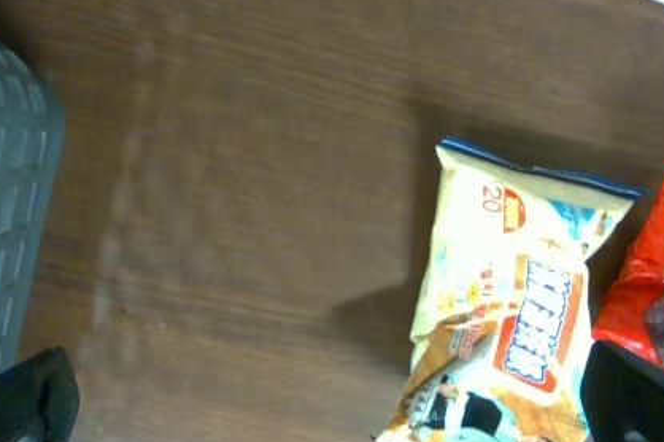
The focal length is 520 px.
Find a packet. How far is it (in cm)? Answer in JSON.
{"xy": [488, 418], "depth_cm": 31.2}
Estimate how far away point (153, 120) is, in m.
0.351
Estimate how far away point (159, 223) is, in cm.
35.6
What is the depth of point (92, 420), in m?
0.366
